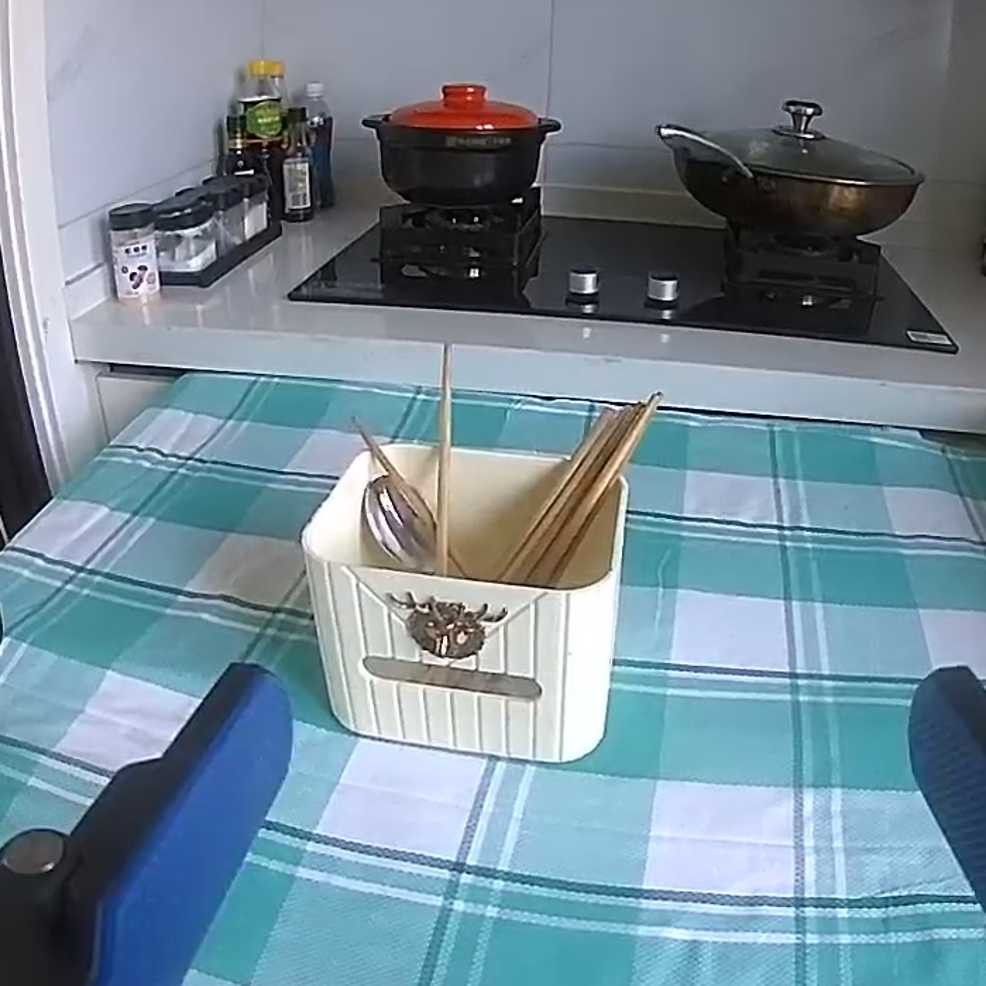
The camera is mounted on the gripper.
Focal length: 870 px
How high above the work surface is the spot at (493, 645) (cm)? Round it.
9 centimeters

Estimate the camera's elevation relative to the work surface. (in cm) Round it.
38 centimeters

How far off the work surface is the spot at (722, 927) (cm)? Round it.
0 centimeters

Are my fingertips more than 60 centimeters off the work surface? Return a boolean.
False

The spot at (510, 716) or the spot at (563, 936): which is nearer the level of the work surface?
The spot at (563, 936)

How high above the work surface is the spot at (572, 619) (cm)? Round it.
11 centimeters

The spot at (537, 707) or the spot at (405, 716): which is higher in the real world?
The spot at (537, 707)

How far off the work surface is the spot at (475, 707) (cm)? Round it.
4 centimeters

